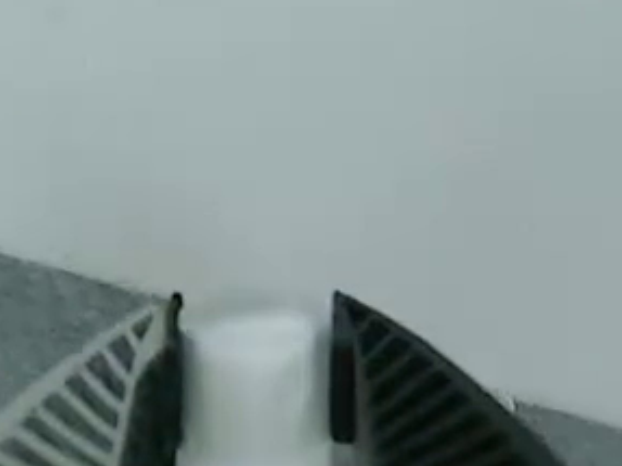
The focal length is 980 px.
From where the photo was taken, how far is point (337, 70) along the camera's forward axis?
0.488 metres

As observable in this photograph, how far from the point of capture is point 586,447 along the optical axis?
1.979 feet

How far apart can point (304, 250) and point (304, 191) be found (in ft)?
0.136

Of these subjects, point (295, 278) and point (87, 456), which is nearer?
point (87, 456)

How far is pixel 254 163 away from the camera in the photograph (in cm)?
51.9

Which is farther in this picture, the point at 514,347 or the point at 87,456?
the point at 514,347

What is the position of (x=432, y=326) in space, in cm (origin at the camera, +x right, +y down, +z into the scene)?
(7.4, 5.6, 59.4)

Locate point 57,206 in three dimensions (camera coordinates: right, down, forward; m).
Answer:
(-0.134, -0.014, 0.517)

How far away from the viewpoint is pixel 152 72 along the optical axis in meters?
0.480

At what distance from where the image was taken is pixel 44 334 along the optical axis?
0.469 m

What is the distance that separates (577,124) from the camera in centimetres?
51.3

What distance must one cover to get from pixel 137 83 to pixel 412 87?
5.46 inches

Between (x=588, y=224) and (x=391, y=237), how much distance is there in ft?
0.373

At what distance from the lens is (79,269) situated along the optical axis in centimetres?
53.8

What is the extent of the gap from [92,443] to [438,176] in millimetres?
445

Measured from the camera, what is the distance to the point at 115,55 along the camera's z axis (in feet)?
1.551

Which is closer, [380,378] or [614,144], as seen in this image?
[380,378]

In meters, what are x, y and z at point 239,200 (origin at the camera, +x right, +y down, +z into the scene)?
(-0.039, -0.018, 0.532)

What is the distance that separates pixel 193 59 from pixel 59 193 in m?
0.104

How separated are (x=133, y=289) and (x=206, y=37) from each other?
154mm

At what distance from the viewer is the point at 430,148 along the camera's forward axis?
520mm
